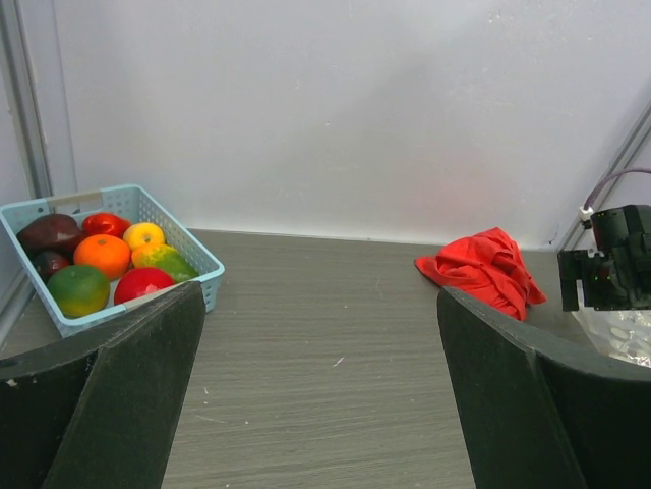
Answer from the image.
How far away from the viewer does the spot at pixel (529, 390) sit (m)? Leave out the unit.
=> 0.08
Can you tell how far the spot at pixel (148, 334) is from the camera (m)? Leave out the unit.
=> 0.10
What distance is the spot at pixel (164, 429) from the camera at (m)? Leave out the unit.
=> 0.11
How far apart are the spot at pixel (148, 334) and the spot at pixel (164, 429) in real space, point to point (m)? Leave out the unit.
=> 0.03
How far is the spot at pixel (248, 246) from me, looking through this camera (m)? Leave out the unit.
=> 0.77
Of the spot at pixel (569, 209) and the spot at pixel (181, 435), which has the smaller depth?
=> spot at pixel (181, 435)
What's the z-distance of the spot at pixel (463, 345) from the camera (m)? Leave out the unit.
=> 0.12
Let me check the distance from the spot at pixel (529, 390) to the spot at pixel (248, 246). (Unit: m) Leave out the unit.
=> 0.71
